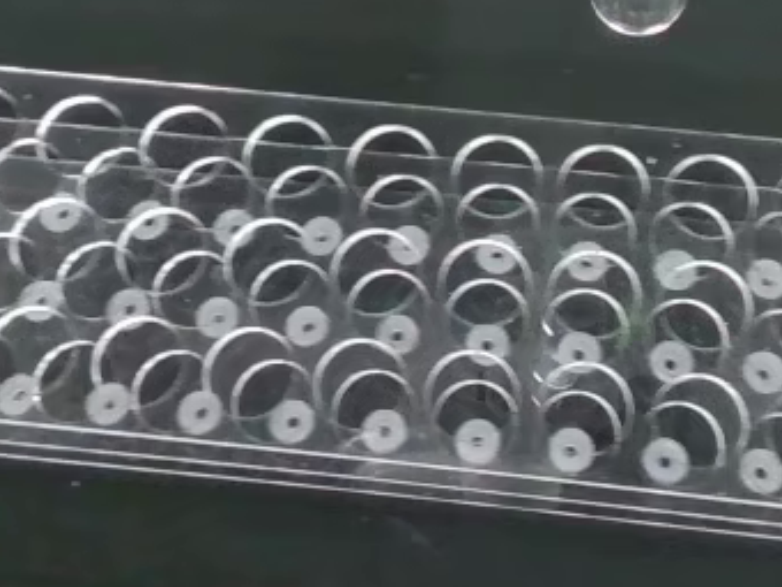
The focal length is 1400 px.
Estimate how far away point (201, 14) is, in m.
0.409
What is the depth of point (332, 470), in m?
0.358
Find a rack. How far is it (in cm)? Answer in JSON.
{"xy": [336, 291], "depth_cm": 37.4}
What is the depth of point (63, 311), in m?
0.373
